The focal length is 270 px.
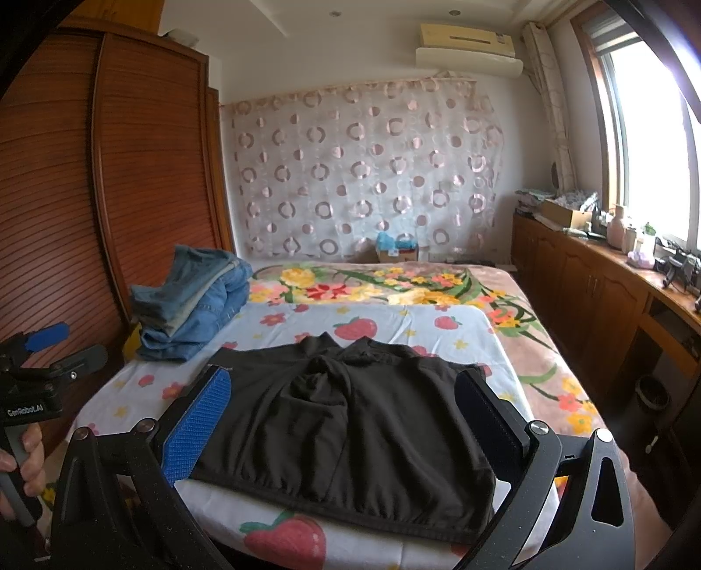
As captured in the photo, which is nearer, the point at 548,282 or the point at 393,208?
the point at 548,282

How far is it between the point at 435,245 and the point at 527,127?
1.356m

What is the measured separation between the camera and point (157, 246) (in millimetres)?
922

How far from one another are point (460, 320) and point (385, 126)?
72.93 inches

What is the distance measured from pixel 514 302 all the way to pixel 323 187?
164.2 cm

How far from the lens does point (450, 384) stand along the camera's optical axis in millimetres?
317

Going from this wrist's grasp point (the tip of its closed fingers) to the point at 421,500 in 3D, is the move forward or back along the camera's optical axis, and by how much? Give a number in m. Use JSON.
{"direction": "forward", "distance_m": 0.051}

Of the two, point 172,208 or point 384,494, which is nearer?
point 384,494

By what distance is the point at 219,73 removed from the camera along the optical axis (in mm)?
1697

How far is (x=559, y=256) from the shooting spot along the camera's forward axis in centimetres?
125.2

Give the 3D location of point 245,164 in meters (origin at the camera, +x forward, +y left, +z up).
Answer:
(2.049, 0.846, 1.093)

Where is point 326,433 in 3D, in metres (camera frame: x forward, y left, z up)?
(0.263, 0.018, -0.154)

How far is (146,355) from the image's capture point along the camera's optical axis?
402mm

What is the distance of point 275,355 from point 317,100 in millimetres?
2098

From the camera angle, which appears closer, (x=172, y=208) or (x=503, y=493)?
(x=503, y=493)

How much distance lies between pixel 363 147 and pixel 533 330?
1.733 m

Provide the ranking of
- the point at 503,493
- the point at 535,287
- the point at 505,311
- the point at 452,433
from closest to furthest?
the point at 503,493, the point at 452,433, the point at 505,311, the point at 535,287

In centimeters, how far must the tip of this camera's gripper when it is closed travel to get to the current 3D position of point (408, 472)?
17.0

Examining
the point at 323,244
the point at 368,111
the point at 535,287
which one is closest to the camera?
the point at 535,287

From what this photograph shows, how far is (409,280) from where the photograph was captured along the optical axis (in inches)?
53.42

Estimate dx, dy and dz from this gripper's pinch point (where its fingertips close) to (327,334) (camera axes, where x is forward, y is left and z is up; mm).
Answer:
(324, 27, -37)

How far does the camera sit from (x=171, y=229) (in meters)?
0.999

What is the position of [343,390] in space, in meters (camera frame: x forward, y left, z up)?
(0.326, 0.000, -0.125)

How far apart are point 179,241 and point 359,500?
4.048 feet

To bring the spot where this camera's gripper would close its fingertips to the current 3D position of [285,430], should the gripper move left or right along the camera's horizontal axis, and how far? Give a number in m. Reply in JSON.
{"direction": "left", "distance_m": 0.068}

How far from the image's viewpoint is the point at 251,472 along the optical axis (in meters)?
0.220

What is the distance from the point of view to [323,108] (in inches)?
69.92
